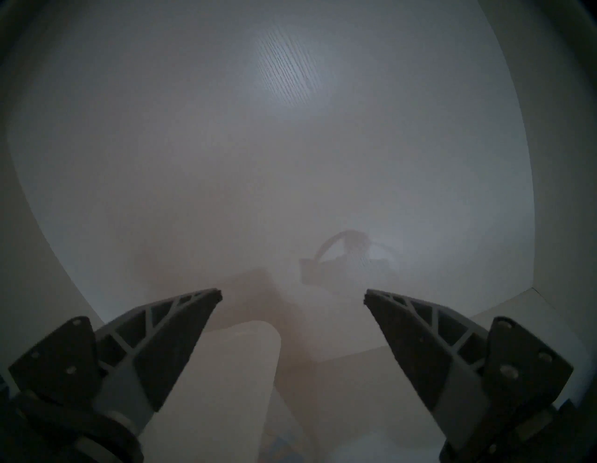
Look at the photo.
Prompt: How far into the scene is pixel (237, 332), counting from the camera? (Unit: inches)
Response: 12.3 inches.

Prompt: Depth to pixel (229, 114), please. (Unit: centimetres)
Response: 30.7 centimetres.

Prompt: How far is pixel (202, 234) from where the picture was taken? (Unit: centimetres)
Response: 38.2 centimetres.

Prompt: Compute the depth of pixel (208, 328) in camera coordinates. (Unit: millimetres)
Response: 465 millimetres.

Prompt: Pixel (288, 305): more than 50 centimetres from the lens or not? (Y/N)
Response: N.

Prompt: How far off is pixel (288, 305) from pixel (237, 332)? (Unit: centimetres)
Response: 13.0 centimetres.

